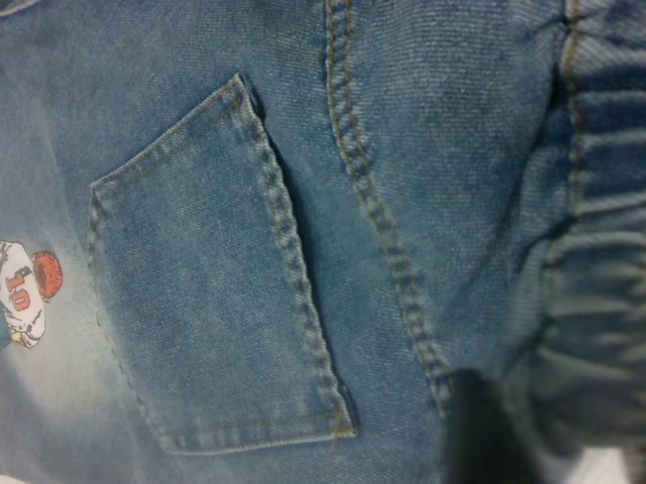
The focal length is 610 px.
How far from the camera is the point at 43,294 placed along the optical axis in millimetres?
321

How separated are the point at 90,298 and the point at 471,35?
217 mm

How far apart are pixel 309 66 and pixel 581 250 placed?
90 mm

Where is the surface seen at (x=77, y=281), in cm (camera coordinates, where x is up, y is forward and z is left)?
(-1.6, 29.3, 11.4)

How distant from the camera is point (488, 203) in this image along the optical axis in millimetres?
141

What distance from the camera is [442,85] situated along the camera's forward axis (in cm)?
14.4

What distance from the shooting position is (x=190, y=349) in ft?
0.79

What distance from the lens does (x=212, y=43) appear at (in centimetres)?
20.0

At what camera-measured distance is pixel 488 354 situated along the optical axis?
0.15 m

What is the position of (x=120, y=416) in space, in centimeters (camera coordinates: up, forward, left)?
(-7.9, 28.8, 9.2)

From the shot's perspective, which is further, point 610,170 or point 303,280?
point 303,280

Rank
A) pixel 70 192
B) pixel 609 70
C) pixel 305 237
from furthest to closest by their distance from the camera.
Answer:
pixel 70 192
pixel 305 237
pixel 609 70

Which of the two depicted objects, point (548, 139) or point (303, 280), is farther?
point (303, 280)

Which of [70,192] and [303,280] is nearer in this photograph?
[303,280]

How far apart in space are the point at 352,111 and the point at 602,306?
0.261ft

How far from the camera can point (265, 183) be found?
0.646ft

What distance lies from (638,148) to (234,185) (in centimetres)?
12.5

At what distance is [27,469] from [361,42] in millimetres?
343

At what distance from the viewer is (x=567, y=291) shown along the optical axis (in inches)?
5.04

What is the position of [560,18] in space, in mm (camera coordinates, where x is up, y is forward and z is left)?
(47, 126, -50)

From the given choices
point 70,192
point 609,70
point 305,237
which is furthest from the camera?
point 70,192

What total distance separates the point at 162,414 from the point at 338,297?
12.2cm

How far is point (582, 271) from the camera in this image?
0.414 ft
